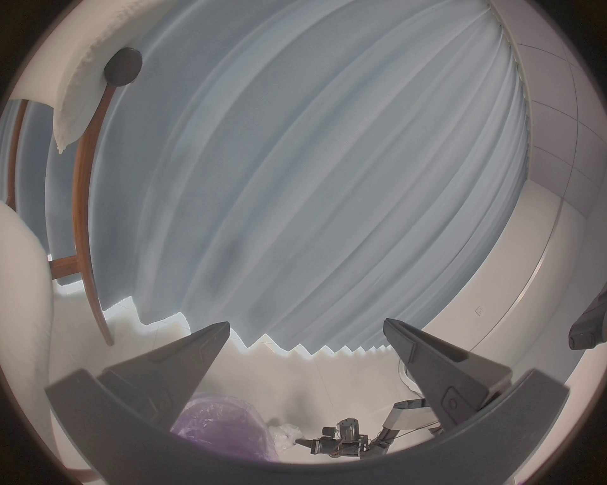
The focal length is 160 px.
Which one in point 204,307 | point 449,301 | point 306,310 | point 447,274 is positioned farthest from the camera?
point 449,301

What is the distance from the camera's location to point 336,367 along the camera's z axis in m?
0.854

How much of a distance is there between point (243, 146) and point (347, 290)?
0.572 metres

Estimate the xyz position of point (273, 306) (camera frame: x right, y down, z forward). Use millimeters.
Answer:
(-103, 226, 554)

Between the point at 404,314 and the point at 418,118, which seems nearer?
the point at 418,118

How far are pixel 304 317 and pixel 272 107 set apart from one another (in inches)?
28.14

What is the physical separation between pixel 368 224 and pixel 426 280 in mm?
687

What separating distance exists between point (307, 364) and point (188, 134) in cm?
103.1

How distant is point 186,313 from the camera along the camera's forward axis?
1.679 ft

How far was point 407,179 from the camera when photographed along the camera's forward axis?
1.263 ft

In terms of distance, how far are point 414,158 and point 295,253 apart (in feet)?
1.459

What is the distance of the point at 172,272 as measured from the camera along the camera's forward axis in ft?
1.187

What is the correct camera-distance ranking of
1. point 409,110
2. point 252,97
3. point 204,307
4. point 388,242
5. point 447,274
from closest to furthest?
point 252,97 → point 409,110 → point 204,307 → point 388,242 → point 447,274

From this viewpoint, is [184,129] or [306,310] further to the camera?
[306,310]

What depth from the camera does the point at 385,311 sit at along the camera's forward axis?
832 millimetres

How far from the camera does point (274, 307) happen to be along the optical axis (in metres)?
0.553

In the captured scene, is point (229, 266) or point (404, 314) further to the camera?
point (404, 314)

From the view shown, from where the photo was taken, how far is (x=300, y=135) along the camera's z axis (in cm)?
31.7

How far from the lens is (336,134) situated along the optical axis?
0.922 feet

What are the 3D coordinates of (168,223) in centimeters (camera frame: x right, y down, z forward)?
(-26.6, -3.8, 26.7)

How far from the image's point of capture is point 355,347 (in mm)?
1031

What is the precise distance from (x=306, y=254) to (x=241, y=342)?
1.733 feet

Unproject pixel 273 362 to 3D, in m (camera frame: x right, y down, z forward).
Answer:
(-0.138, 0.562, 0.660)
